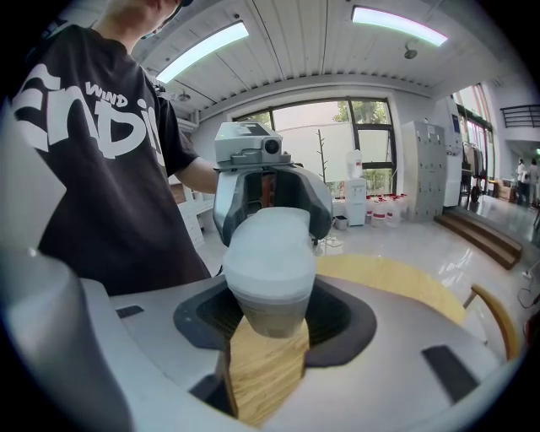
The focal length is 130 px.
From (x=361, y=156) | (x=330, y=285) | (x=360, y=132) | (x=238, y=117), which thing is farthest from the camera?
(x=238, y=117)

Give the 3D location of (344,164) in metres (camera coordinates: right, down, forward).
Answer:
(1.514, -1.007, 2.430)

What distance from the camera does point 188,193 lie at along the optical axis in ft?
8.79

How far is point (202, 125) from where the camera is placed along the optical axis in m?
2.55

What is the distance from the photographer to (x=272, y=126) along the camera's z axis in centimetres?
251.6

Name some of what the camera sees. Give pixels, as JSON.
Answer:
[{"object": "frosted white lid", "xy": [271, 249]}]

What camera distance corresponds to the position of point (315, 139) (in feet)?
8.02

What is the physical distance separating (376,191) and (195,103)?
177.94 inches

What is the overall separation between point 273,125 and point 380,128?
237.2 centimetres

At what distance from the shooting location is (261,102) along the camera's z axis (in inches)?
84.09

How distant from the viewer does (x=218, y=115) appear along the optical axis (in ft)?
7.85

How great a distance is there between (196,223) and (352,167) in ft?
10.69

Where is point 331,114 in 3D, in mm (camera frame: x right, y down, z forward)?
(1222, -2088, 2188)

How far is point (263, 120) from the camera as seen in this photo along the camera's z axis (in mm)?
2541

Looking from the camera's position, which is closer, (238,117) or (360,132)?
(360,132)

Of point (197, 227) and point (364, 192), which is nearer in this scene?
point (364, 192)

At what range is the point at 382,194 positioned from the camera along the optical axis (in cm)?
239.1

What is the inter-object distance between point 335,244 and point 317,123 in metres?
2.45
